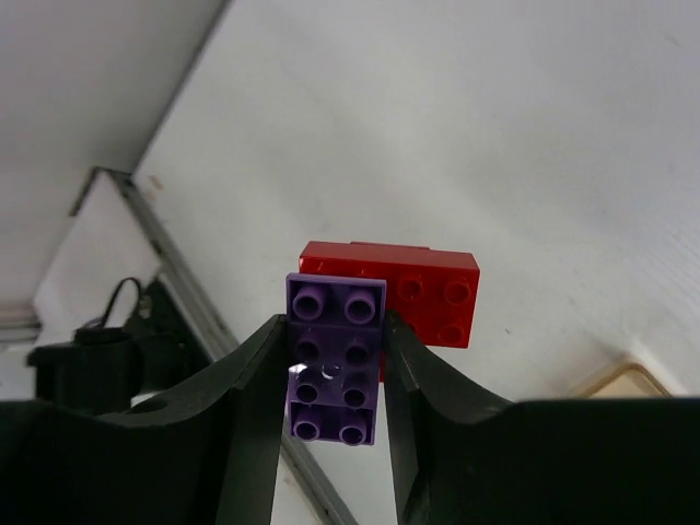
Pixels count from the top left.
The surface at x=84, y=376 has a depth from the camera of 0.374 metres.
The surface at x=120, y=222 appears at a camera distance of 0.579 metres.
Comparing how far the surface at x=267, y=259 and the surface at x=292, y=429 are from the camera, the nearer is the surface at x=292, y=429.
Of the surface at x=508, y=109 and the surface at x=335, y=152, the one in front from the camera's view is the surface at x=508, y=109.
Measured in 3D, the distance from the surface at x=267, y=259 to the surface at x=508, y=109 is 0.260 metres.
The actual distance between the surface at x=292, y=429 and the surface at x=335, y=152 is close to 0.298 metres.
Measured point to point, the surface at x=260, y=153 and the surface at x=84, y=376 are 0.266 metres apart.
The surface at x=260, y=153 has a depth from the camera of 0.451 metres.
